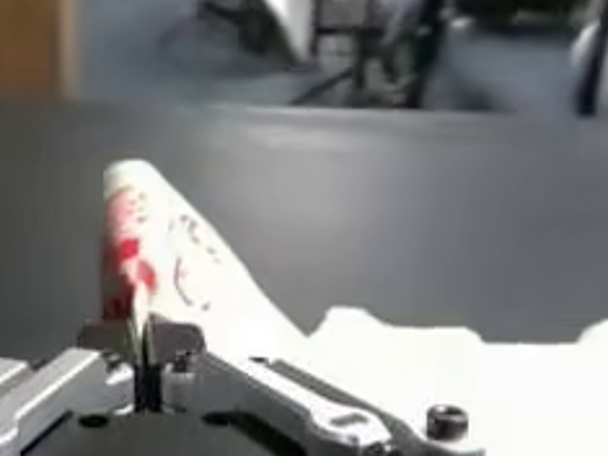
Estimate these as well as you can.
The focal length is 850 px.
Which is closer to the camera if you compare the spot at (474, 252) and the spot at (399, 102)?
The spot at (474, 252)

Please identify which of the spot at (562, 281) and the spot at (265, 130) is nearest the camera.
The spot at (562, 281)

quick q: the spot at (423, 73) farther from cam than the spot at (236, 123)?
Yes

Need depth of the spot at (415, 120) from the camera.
~61.8 cm

